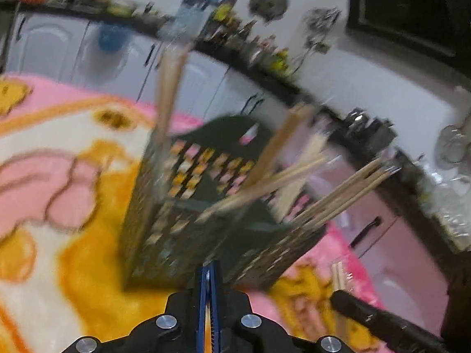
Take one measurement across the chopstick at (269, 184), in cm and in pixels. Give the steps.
Physical size ≈ 9.5 cm
Edges: (197, 218), (326, 158)
Size in pixels = √((326 − 197)² + (218 − 158)²) = 142 px
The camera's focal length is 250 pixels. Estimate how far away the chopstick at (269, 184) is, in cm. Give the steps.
Depth = focal length × physical size / size in pixels = 250 × 9.5 / 142 = 16.7 cm
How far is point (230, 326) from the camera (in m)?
0.074
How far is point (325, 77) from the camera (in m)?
1.309
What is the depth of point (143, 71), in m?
1.182
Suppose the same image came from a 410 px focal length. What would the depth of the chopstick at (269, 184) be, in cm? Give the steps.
Depth = focal length × physical size / size in pixels = 410 × 9.5 / 142 = 27.4 cm
